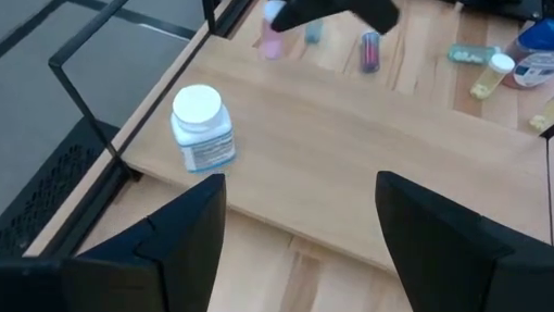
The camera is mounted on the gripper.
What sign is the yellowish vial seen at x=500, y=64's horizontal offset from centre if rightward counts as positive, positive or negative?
positive
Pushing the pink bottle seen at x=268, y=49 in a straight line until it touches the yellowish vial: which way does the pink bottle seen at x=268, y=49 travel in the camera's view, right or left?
right
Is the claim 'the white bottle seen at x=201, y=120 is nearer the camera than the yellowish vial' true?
yes
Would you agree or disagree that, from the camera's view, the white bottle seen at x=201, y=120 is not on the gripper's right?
agree
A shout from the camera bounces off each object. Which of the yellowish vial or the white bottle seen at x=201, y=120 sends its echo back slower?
the yellowish vial
